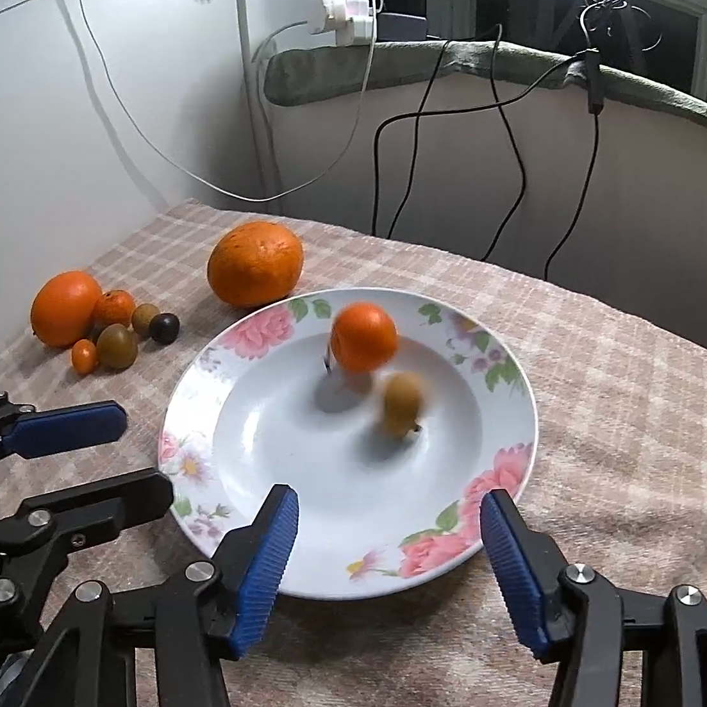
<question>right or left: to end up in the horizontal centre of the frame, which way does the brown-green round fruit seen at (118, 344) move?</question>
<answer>right</answer>
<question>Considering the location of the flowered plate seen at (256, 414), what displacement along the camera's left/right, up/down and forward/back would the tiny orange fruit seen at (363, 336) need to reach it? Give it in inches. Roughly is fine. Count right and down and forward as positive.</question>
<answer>-2, +2, +0</answer>
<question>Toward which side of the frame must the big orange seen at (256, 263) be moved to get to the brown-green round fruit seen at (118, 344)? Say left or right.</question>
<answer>left</answer>
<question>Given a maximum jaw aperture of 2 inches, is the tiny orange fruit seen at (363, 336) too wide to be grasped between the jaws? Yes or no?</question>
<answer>no</answer>
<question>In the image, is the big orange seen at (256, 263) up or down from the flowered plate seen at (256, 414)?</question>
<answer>up</answer>
